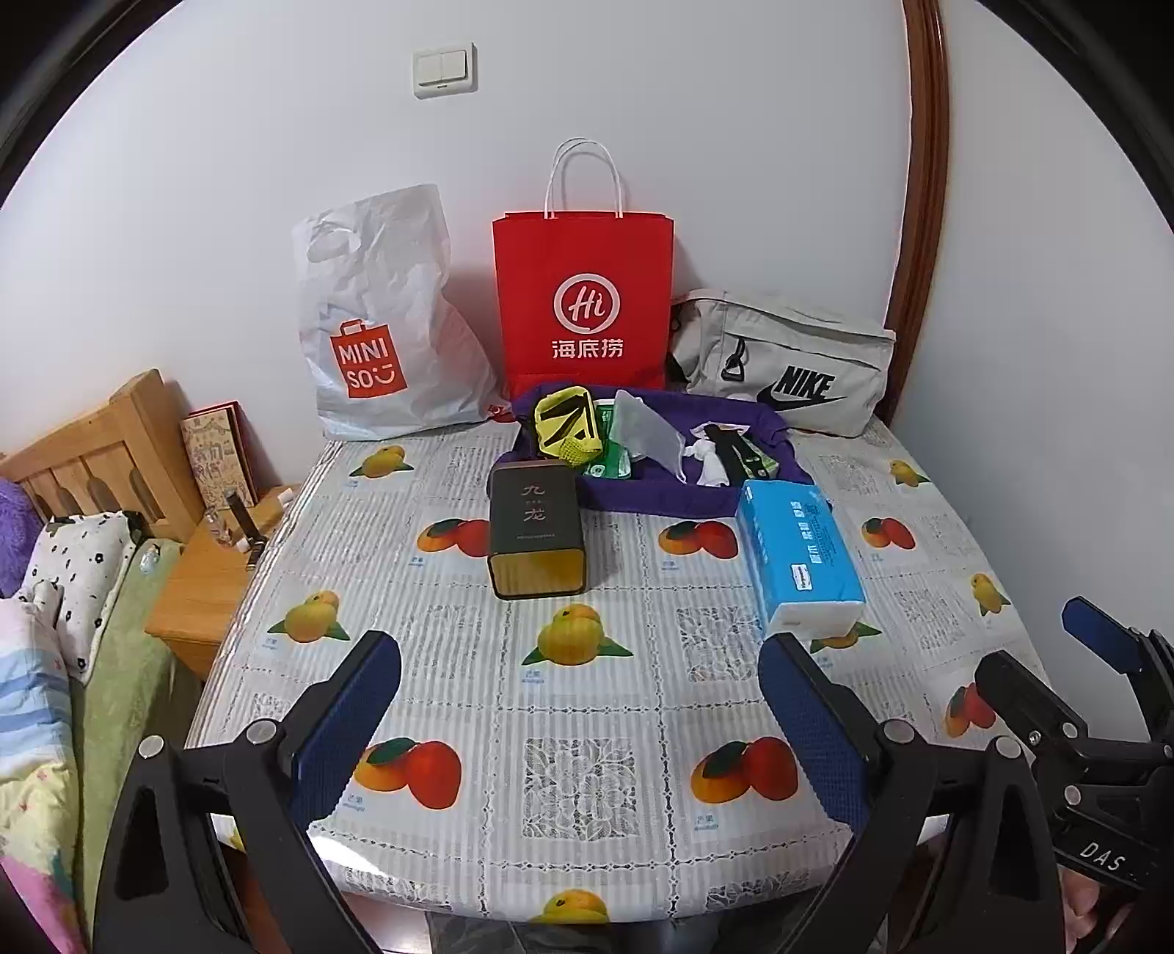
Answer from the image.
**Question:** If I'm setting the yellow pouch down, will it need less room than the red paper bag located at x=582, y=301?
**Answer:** yes

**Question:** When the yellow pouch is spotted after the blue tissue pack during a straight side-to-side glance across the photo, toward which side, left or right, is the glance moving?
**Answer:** left

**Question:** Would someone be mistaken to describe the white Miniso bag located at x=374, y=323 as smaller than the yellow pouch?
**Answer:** yes

